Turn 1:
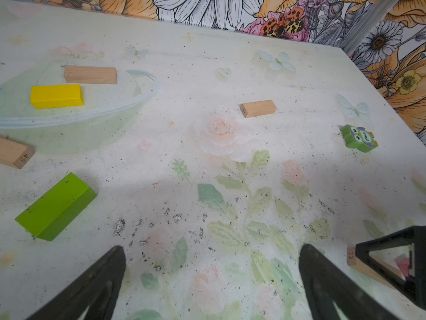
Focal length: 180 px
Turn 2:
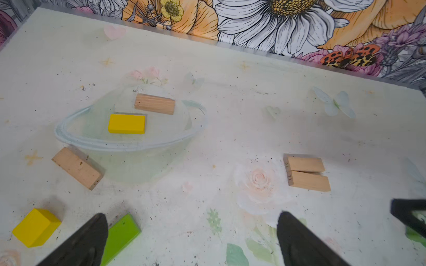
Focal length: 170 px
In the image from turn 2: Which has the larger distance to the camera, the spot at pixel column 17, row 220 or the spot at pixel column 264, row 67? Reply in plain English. The spot at pixel column 264, row 67 is the more distant one.
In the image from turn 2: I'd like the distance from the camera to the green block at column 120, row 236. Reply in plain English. About 22.2 centimeters from the camera.
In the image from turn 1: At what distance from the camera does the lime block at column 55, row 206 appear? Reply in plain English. Depth: 19.1 centimeters.
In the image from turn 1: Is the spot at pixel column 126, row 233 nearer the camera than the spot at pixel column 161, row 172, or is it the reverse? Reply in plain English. Going with the spot at pixel column 126, row 233.
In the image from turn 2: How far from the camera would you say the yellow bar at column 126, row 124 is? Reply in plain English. Estimated at 29.7 centimeters.
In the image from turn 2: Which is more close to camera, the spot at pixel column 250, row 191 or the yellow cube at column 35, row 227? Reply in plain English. The yellow cube at column 35, row 227 is closest.
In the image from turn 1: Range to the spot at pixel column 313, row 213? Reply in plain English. Estimated at 29.6 centimeters.
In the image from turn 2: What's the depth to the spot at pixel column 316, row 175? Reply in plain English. 36.1 centimeters, roughly.
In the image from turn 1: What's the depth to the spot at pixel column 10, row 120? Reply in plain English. Somewhere near 24.9 centimeters.
